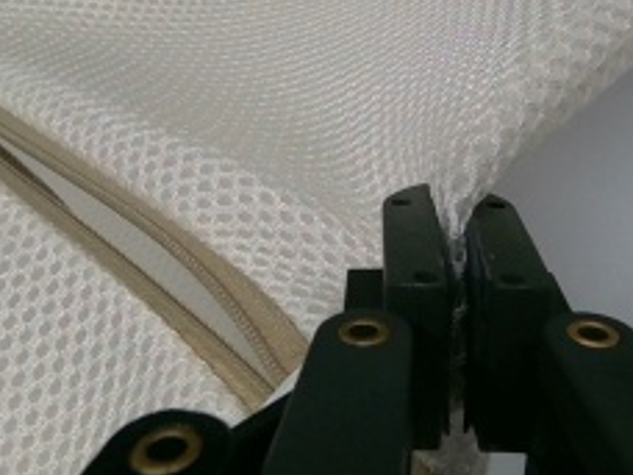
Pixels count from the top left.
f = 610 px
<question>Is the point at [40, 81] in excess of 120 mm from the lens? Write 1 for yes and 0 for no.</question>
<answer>1</answer>
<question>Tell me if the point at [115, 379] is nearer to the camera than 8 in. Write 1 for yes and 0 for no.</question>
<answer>1</answer>
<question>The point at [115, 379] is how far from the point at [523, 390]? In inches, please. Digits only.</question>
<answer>3.6</answer>
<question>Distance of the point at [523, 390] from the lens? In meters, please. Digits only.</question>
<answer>0.075</answer>
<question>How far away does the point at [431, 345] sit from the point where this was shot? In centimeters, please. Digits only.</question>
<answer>7.8</answer>
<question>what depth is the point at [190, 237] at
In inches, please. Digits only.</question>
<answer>5.1</answer>
